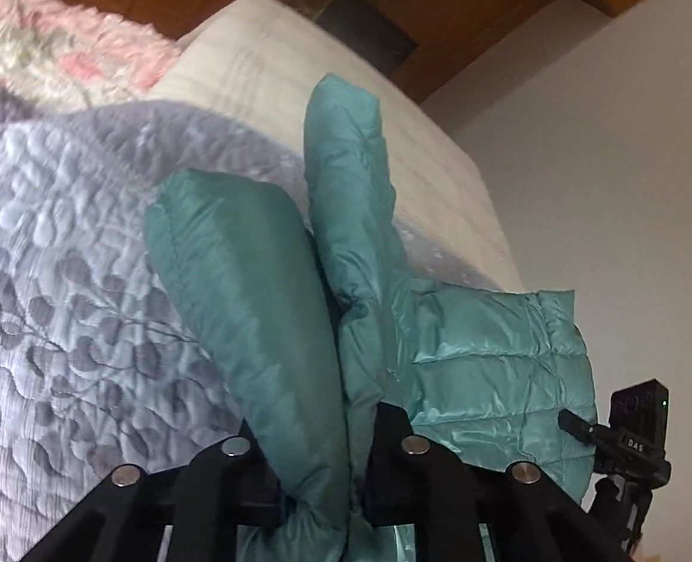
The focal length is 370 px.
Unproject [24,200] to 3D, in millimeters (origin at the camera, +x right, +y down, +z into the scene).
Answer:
(-212, -53, 162)

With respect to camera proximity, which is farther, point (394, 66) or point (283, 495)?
point (394, 66)

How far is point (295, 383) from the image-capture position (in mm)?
86

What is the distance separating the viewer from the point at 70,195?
0.643 feet

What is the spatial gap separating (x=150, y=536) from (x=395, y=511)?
0.179 ft

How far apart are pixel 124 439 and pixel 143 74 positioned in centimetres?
90.6

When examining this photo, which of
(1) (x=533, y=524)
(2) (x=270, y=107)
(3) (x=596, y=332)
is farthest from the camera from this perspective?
(3) (x=596, y=332)

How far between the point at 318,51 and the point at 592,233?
1.347m

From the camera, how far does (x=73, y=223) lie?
0.199 metres

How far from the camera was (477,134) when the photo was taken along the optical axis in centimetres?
205.1

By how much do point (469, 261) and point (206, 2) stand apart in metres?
1.834

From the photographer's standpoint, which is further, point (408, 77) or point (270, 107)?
point (408, 77)

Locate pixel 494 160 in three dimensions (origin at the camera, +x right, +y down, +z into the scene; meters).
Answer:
(0.871, -0.696, 1.888)

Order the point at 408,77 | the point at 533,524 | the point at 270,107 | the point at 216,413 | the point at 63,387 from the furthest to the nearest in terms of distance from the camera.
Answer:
the point at 408,77 → the point at 270,107 → the point at 216,413 → the point at 63,387 → the point at 533,524

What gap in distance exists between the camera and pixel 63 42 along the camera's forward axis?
562 mm

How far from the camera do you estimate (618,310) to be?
1.130 metres

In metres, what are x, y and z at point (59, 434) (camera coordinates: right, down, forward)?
(-0.172, 0.094, 0.151)

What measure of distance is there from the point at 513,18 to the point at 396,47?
1575 mm

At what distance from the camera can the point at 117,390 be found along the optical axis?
19.1cm

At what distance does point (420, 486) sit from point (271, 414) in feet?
0.129

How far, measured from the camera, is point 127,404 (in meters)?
0.193

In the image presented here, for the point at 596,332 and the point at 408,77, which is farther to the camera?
the point at 408,77

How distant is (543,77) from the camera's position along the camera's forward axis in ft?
5.741
